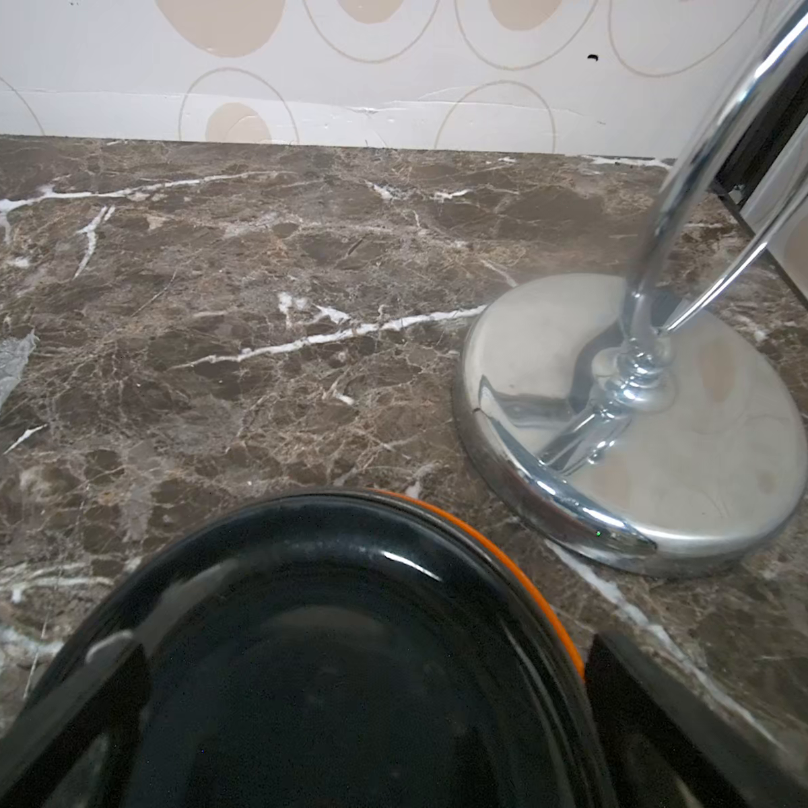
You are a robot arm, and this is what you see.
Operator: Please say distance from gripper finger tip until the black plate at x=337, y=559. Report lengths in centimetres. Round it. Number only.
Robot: 6
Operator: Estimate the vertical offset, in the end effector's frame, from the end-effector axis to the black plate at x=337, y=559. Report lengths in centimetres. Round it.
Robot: down: 3
